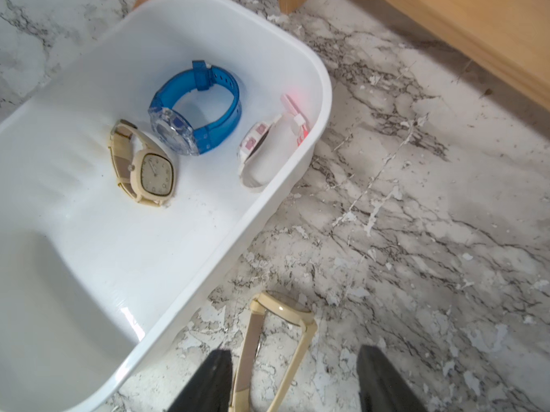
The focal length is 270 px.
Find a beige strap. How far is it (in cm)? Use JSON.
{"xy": [264, 302], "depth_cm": 16.6}
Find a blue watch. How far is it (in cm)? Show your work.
Pixel: (185, 139)
Opposite edges: (163, 142), (231, 75)
Span in the image = √((231 - 163)² + (142 - 75)²) = 95 px
True span ≈ 7.6 cm
Depth = focal length × true span / span in the image = 270 × 7.6 / 95 = 21.6 cm
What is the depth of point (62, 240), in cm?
20.9
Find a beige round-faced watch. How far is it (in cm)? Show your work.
Pixel: (144, 172)
Opposite edges: (110, 138), (171, 196)
Span in the image = √((171 - 110)² + (196 - 138)²) = 84 px
True span ≈ 6.6 cm
Depth = focal length × true span / span in the image = 270 × 6.6 / 84 = 21.2 cm
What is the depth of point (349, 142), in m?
0.226
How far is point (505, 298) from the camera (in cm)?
18.3
